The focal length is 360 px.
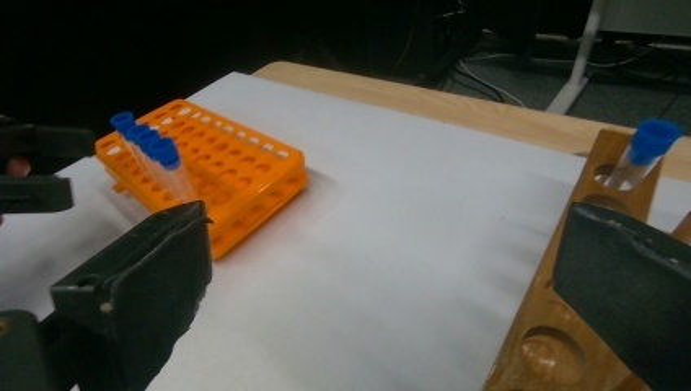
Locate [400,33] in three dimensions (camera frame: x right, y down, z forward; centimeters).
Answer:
(23.0, -67.4, 147.1)

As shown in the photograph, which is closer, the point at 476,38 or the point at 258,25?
the point at 258,25

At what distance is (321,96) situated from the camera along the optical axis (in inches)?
19.78

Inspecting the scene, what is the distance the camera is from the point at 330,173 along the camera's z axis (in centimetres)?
37.6

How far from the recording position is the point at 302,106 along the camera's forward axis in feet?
1.610

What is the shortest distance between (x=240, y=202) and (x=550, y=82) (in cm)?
172.6

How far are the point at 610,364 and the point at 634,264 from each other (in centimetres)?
9.5

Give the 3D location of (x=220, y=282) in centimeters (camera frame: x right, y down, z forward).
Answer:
(-10.3, 7.3, 29.5)

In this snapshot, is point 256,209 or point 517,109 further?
point 517,109

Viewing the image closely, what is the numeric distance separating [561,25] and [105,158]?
2.124 m

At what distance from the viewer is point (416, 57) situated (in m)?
1.587

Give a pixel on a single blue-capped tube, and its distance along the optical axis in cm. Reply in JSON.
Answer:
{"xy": [639, 160], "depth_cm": 17.6}

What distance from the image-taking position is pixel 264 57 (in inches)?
58.66

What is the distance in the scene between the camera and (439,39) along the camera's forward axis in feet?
5.405

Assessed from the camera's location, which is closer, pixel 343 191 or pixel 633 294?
pixel 633 294

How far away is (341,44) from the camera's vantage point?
158.3 centimetres

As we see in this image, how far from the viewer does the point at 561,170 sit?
0.326 metres

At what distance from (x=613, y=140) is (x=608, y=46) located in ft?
6.409
